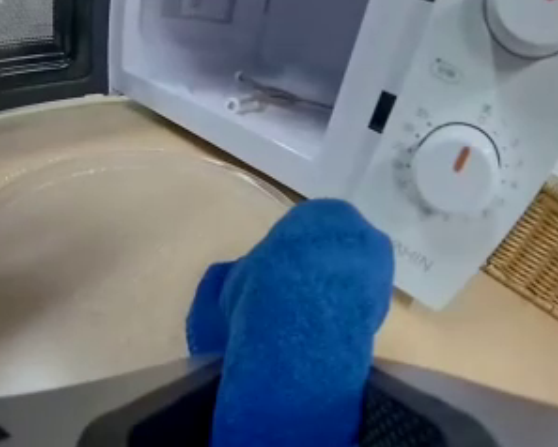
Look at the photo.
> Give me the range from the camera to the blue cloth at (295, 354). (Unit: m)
Around 0.076 m
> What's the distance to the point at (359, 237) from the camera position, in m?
Around 0.091 m
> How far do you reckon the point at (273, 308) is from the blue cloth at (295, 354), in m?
Around 0.014 m
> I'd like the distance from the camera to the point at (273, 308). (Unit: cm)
Around 8.0 cm
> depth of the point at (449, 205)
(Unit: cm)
Around 11.4 cm
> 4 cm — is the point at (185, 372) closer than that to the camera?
No
